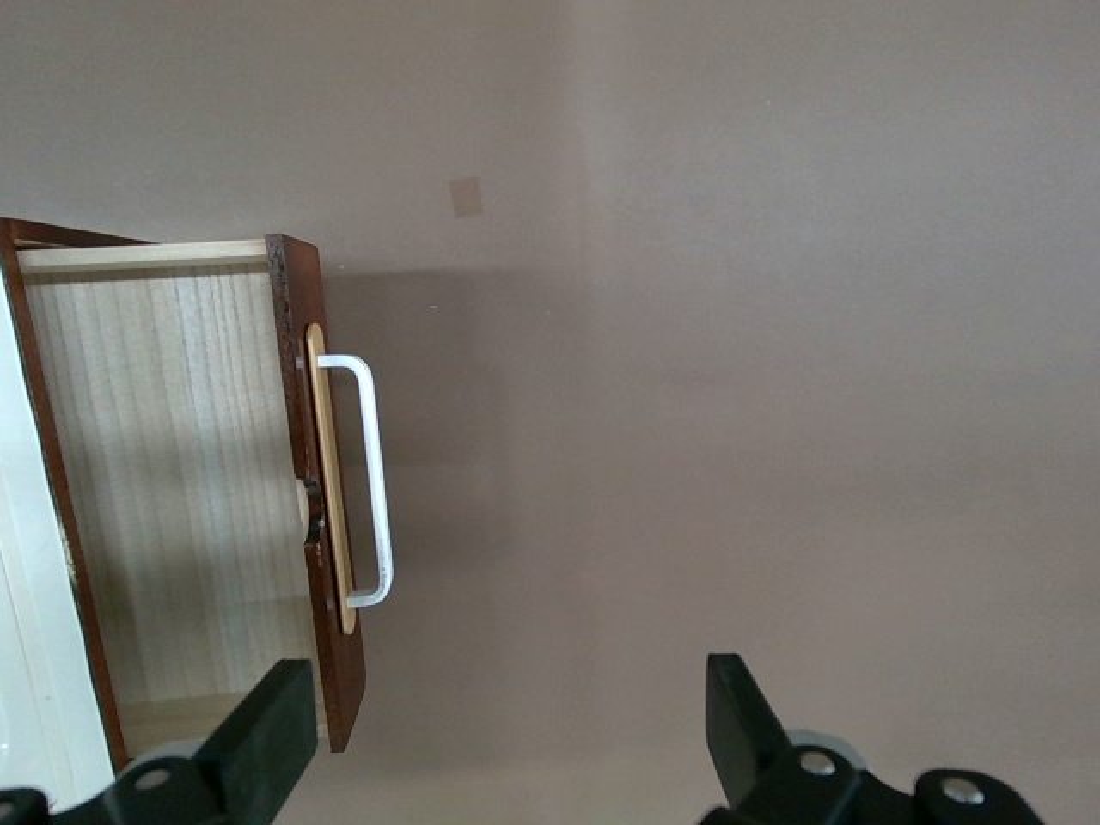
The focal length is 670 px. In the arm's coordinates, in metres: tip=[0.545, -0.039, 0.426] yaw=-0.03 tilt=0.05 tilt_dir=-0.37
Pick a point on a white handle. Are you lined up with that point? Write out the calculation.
White handle: pixel (368, 408)
Where the gripper would land: (515, 393)
Offset right in the image ~ -0.092 m
Offset up in the image ~ 0.014 m (measured in the arm's xy plane; from this camera angle, the point appears below the landing spot)
Image right, in the arm's axes = (cos(yaw), sin(yaw)) = (cos(-0.03), sin(-0.03)) = (1.000, -0.030)
Image up, in the arm's axes = (-sin(yaw), cos(yaw)) = (0.030, 1.000)
Move = offset right * image right + offset up * image up = -0.092 * (1.000, -0.030) + 0.014 * (0.030, 1.000) = (-0.092, 0.017) m
New position = tip + move = (0.545, -0.039) + (-0.092, 0.017) = (0.453, -0.022) m
Distance to move = sqrt((-0.092)**2 + 0.017**2) = 0.094 m
Lined up (within 0.02 m)? 0.094 >= 0.02, so no
